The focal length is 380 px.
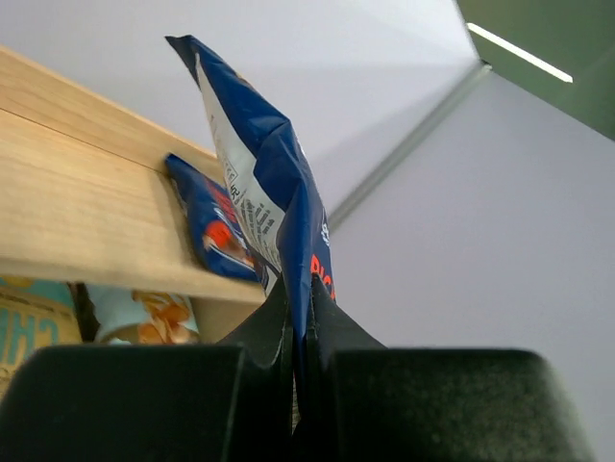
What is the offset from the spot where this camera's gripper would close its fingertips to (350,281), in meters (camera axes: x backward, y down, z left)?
(-0.778, 0.097, -0.104)

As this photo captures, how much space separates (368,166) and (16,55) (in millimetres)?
726

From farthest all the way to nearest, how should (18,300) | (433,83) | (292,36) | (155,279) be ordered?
(433,83)
(292,36)
(18,300)
(155,279)

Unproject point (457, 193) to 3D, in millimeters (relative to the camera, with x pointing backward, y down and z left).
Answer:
(-832, -90, -332)

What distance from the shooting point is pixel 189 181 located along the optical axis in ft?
1.44

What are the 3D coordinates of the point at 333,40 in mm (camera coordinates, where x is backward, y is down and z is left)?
(-635, -330, -42)

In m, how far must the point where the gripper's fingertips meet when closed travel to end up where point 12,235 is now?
0.23

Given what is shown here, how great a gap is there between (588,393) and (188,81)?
0.83m

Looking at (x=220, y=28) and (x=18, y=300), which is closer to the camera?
(x=18, y=300)

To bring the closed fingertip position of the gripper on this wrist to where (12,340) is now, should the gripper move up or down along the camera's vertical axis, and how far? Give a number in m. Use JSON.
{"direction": "down", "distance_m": 0.079}

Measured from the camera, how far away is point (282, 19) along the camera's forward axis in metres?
0.57

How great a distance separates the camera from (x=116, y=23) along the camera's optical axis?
46.7cm

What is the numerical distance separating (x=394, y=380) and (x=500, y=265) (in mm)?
813

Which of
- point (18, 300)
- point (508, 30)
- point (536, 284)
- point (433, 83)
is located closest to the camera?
point (18, 300)

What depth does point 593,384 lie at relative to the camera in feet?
2.07

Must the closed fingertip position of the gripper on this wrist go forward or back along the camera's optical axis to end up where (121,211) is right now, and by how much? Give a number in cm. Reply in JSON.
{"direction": "forward", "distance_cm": 20.8}

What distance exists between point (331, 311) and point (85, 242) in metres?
0.27

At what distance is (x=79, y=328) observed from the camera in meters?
0.43

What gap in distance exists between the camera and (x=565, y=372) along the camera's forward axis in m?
0.65

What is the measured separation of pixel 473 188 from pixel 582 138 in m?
0.22

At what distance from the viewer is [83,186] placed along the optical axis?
34.4 cm

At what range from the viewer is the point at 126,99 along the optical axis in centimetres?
53.7

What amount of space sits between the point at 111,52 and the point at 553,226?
2.616ft

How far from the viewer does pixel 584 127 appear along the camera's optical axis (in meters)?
0.73

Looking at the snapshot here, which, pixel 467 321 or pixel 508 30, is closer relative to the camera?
pixel 467 321

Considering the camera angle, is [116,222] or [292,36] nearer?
[116,222]

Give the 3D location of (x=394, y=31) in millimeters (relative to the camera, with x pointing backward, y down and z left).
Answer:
(-679, -371, -156)
